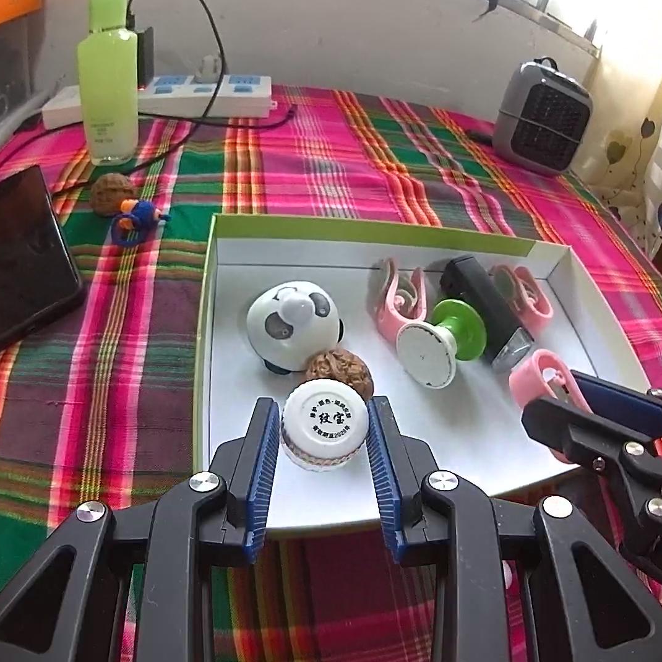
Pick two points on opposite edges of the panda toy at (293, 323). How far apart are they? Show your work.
Physical span ~ 4.4 cm
Opposite edges: (255, 351), (331, 297)
Apparent span = sqrt((331 - 255)**2 + (351 - 297)**2) = 93 px
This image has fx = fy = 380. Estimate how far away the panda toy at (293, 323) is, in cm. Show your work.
Depth = focal length * physical span / apparent span = 380 * 4.4 / 93 = 18.0 cm
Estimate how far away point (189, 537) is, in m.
0.060
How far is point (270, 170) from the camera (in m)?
0.277
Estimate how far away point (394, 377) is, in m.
0.179
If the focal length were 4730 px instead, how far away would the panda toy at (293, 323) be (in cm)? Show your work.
Depth = focal length * physical span / apparent span = 4730 * 4.4 / 93 = 223.8 cm
